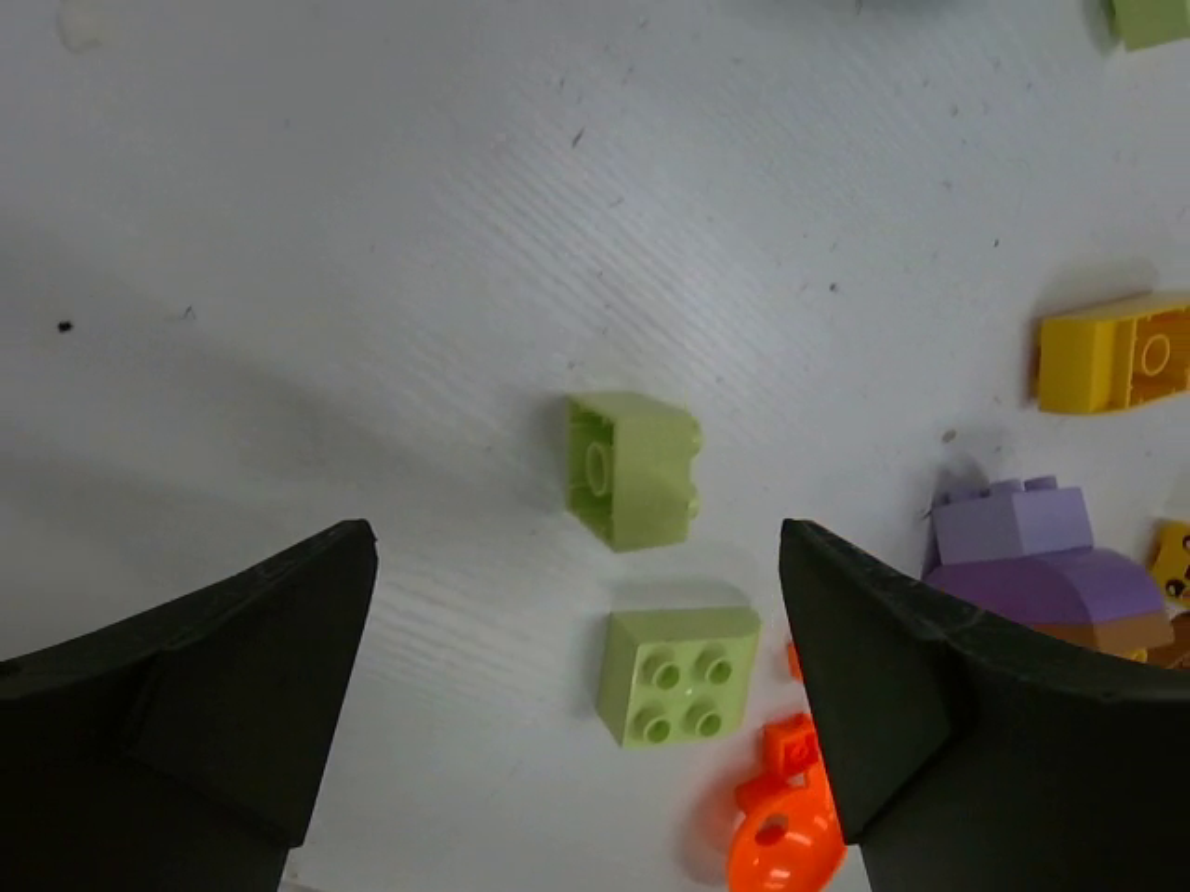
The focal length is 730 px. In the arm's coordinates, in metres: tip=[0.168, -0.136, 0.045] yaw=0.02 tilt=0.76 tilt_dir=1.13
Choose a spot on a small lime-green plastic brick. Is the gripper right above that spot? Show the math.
Small lime-green plastic brick: at (675, 664)
Spot straight below the gripper: (517, 488)
Offset right in the image ≈ 0.035 m
Offset up in the image ≈ -0.047 m
Image right, in the arm's axes = (cos(yaw), sin(yaw)) = (cos(0.02), sin(0.02)) = (1.000, 0.020)
Image up, in the arm's axes = (-sin(yaw), cos(yaw)) = (-0.020, 1.000)
Move = offset right · image right + offset up · image up = 0.035 · (1.000, 0.020) + (-0.047) · (-0.020, 1.000) = (0.036, -0.046) m
Target = tip + move = (0.168, -0.136) + (0.036, -0.046) = (0.204, -0.182) m
Length of the move = √(0.036² + (-0.046)²) = 0.058 m
Lined up (within 0.02 m)? 0.058 ≥ 0.02, so no
